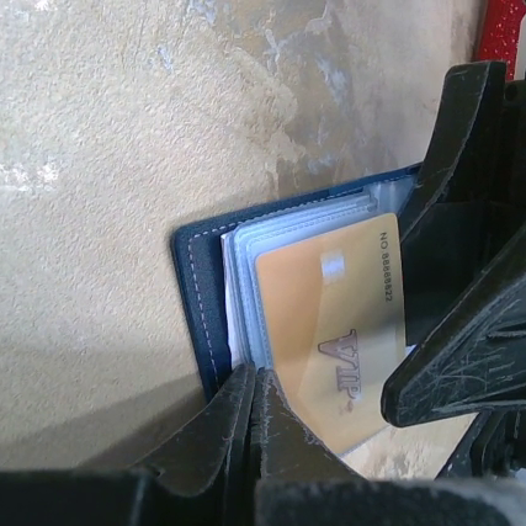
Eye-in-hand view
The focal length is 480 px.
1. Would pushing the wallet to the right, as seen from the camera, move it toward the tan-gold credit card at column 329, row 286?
yes
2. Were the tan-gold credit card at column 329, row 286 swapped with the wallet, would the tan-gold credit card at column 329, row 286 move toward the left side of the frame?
yes
